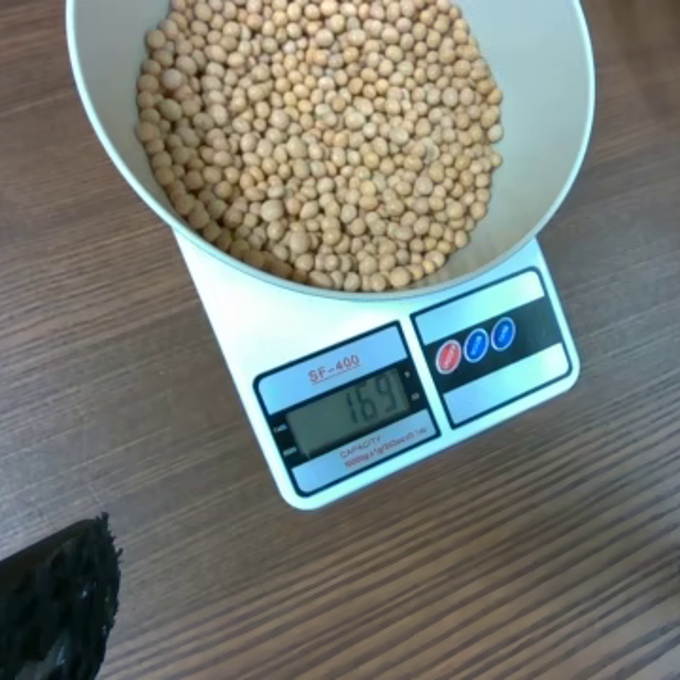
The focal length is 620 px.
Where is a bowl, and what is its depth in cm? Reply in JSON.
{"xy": [533, 36], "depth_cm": 23.3}
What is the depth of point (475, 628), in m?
0.284
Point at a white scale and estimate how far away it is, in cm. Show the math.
Location: (373, 380)
Edge pixels: (232, 378), (541, 256)
Apparent size = sqrt((541 - 232)^2 + (378 - 256)^2) = 332 px
Real size: about 15.0 cm
Depth = focal length * real size / apparent size = 620 * 15.0 / 332 = 28.0 cm
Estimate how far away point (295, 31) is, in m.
0.242
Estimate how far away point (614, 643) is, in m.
0.301
